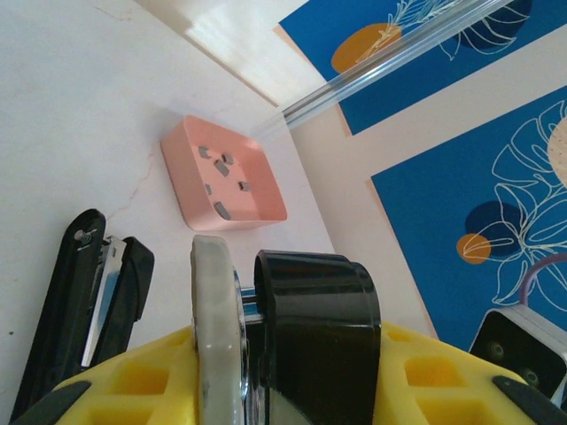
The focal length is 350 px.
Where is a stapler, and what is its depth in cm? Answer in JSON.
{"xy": [99, 287], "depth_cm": 23.3}
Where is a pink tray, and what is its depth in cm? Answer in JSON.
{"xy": [223, 181], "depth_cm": 47.7}
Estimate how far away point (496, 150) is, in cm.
70.1
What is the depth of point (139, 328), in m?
0.273
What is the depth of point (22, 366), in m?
0.198
